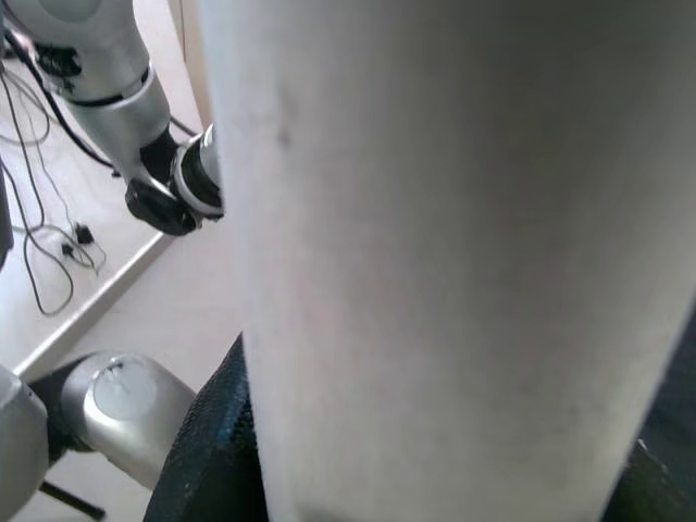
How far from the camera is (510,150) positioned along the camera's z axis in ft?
0.14

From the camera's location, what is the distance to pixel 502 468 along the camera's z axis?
0.06m

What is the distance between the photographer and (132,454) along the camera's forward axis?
1.227 ft

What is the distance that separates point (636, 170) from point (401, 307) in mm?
27

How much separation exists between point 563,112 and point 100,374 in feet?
1.34

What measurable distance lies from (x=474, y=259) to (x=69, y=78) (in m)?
0.33

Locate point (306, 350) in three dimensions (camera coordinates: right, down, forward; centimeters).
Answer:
(-0.5, 1.2, 5.5)

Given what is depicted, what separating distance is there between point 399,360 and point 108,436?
39.3 centimetres

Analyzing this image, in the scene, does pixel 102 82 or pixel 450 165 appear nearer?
pixel 450 165

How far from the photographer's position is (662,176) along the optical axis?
4.4cm

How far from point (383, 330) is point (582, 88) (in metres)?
0.03

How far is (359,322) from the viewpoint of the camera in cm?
5.1

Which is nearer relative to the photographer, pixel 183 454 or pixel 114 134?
pixel 183 454

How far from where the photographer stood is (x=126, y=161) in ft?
1.16

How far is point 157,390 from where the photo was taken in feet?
1.27

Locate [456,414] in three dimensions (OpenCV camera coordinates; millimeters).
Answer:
(13, 20, 54)

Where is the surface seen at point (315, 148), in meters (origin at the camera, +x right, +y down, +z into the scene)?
(-0.003, -0.011, 0.045)

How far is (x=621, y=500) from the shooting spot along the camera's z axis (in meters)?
0.06

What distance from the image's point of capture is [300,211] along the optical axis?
0.05 metres

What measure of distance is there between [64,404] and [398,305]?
40.4cm
